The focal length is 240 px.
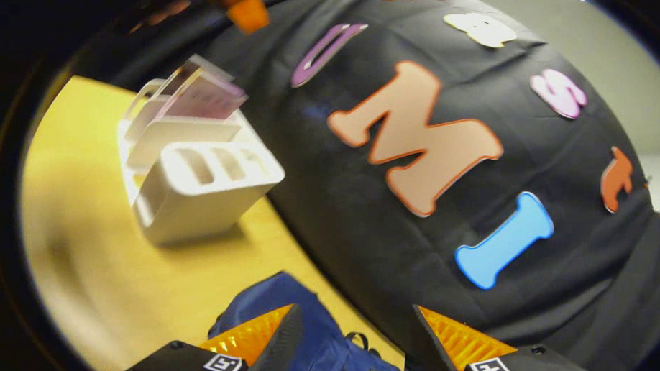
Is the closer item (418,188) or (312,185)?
(418,188)

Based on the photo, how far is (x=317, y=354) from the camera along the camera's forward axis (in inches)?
11.31

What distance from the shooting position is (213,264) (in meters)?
0.359

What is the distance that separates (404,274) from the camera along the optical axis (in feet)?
1.668

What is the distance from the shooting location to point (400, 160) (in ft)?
1.737

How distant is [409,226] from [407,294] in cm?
20.5

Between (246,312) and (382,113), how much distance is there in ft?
1.842

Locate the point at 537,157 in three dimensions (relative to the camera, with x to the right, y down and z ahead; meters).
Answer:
(0.518, -0.106, 0.406)

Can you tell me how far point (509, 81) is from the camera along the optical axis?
1.473 ft

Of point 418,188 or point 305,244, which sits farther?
point 305,244

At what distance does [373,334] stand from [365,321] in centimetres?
5.3

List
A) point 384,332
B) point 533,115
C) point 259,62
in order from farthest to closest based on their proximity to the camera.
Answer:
1. point 259,62
2. point 384,332
3. point 533,115

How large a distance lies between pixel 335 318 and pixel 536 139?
2.416ft

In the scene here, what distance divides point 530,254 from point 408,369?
54.2 centimetres

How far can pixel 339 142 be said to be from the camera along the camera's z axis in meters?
0.598

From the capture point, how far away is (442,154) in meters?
0.488

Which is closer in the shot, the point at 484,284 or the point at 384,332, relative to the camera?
the point at 484,284

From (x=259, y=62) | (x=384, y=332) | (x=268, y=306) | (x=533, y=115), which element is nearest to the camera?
(x=268, y=306)

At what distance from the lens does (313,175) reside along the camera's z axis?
632 mm

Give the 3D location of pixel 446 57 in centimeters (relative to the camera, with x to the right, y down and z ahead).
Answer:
(30.8, -43.7, 50.9)

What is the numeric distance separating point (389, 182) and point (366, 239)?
6.76 inches

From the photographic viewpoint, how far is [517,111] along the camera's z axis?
1.427ft

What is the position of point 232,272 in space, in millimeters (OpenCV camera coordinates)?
(-191, 177, 377)
